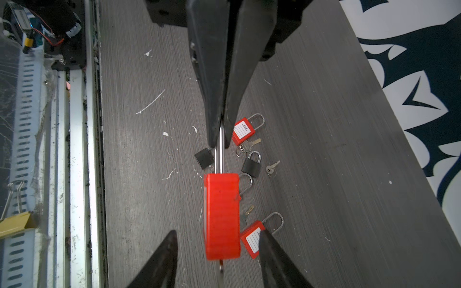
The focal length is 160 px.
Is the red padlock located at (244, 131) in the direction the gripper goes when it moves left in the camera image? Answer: no
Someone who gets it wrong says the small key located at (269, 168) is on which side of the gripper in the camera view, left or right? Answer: left
